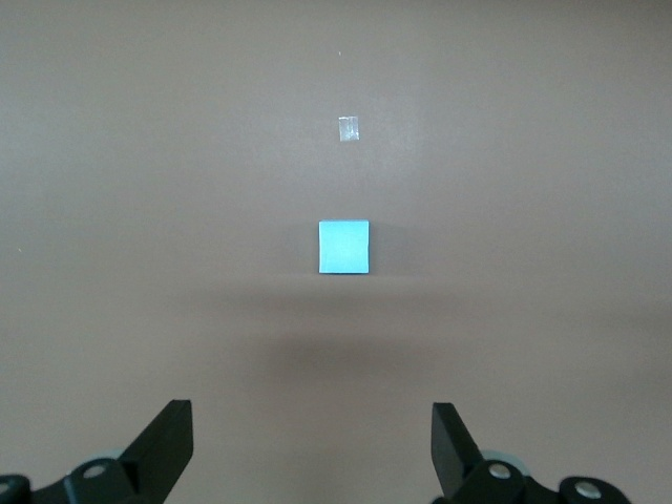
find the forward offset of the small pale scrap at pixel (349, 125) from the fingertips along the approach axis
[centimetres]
37.8 cm

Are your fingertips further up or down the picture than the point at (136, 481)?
Up

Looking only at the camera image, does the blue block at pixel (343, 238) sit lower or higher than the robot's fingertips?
Higher

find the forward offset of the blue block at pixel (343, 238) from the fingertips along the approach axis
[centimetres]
34.0 cm

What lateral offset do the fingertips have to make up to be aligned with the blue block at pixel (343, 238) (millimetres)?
Right 15 mm

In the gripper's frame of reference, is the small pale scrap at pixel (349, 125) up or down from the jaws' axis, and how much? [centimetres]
Up 19.9 cm

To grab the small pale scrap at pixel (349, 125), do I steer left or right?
Right

